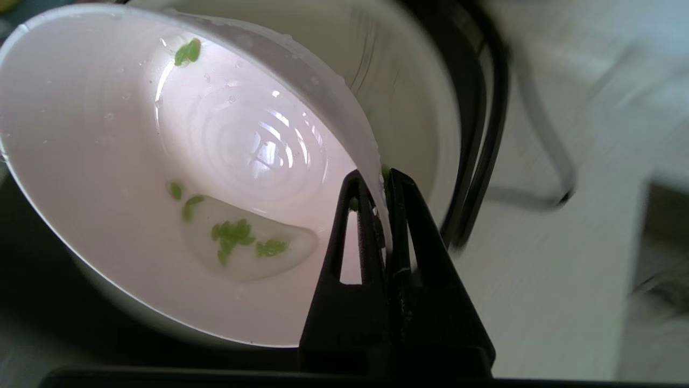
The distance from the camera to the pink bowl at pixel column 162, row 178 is 15.3 cm.
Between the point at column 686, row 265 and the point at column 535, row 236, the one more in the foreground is the point at column 535, row 236.
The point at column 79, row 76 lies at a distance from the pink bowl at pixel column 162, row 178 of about 5.0 cm.
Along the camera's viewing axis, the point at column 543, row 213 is 39.3 cm out.
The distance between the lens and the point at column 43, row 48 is 10.0 cm.
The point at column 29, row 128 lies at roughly 11.2 cm from the camera.
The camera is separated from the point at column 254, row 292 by 16.2 cm.
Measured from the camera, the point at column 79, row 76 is 11.5 cm away.
